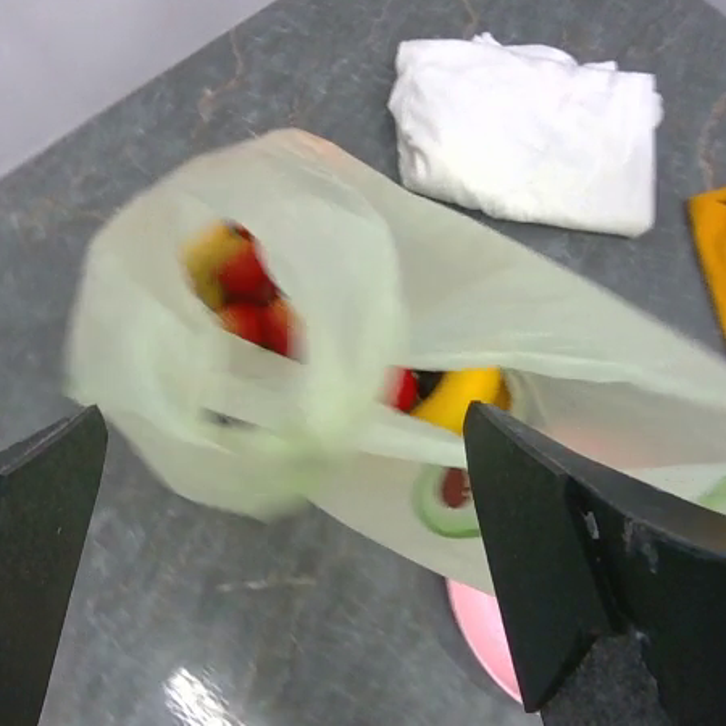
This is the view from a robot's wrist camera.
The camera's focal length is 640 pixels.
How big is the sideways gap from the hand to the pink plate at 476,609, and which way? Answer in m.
0.131 m to the right
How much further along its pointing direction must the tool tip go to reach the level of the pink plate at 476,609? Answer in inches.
about 2.1 in
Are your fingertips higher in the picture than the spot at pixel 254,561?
yes
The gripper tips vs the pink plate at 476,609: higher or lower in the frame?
higher
